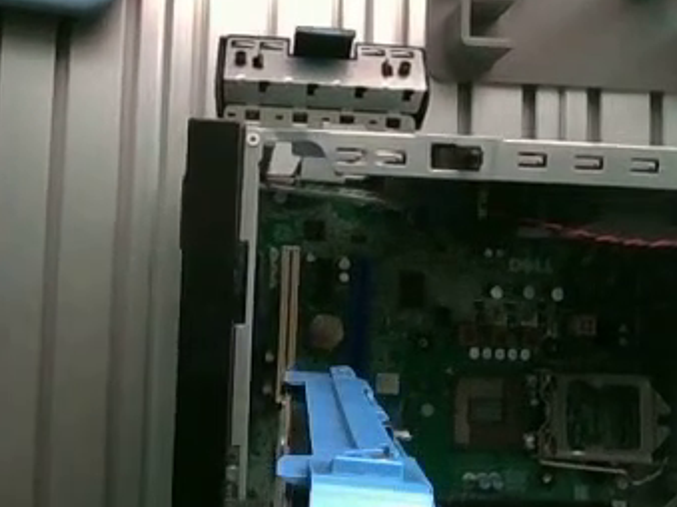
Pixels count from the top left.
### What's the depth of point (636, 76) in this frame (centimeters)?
Approximately 48.3 cm.

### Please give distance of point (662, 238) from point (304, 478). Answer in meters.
Approximately 0.224 m.

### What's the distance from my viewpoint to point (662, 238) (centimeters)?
Approximately 31.3 cm.

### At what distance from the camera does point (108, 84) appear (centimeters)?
Approximately 45.3 cm.

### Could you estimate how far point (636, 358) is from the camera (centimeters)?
Approximately 45.7 cm.

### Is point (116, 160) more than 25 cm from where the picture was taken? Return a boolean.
True

